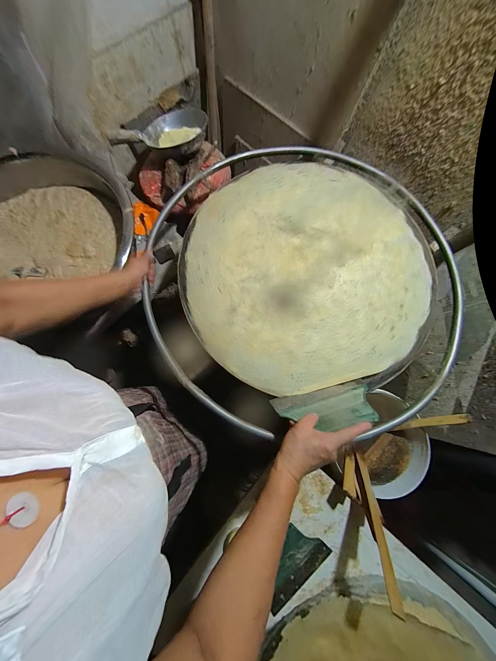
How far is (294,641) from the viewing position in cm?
45.7

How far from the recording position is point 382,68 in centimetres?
54.1

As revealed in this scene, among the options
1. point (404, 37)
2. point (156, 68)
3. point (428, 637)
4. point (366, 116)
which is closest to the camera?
point (428, 637)

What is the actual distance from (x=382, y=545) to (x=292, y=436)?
365mm

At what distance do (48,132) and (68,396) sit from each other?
0.943 metres

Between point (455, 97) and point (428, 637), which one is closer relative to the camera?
point (428, 637)

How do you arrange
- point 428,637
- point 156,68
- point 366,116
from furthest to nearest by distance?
point 156,68 > point 366,116 > point 428,637

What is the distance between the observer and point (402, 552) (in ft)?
1.853

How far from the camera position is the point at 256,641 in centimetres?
22.4

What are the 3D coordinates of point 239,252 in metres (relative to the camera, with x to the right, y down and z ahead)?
(-0.021, -0.196, 0.535)

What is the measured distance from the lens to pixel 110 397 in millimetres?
255

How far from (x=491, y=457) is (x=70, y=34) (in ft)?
5.444

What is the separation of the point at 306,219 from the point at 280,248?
0.355 ft

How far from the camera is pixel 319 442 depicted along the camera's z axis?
1.093 feet

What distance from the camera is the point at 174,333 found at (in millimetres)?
1256

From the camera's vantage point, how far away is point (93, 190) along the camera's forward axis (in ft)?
2.366

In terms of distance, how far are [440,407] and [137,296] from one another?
3.514ft

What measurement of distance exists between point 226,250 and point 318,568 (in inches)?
33.41

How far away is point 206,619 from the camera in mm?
238

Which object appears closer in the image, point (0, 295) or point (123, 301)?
point (0, 295)

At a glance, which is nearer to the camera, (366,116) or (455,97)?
(455,97)

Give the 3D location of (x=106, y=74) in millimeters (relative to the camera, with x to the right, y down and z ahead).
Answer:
(-459, -832, 693)

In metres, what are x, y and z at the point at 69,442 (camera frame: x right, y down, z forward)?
(-0.162, 0.102, 0.194)
